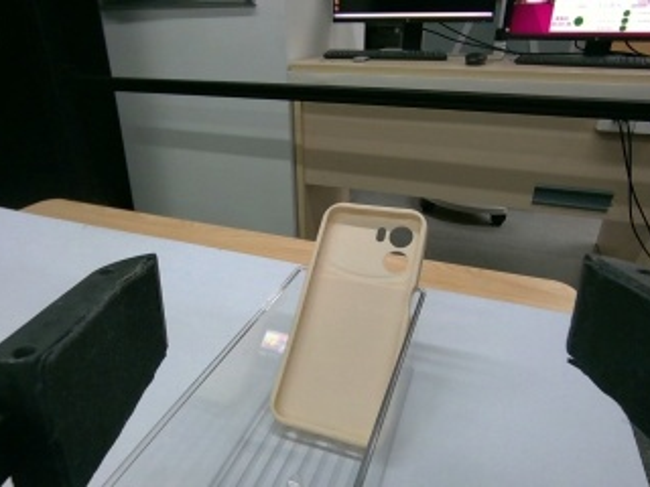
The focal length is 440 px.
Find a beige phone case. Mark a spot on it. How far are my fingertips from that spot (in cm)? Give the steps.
Where the fingertips would meet: pixel (361, 268), depth ≈ 11.2 cm
Beige phone case: pixel (350, 331), depth ≈ 30.6 cm
Forward = object depth - fingertip depth = 30.6 - 11.2 = 19.4 cm
Right of the fingertips ≈ 0.8 cm
Down from the fingertips ≈ 5.5 cm
Distance = √(forward² + right² + down²) = √(19.4² + 0.8² + 5.5²) = 20.2 cm
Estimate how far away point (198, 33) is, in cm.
146.9
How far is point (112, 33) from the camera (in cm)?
158.0
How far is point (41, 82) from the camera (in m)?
1.368
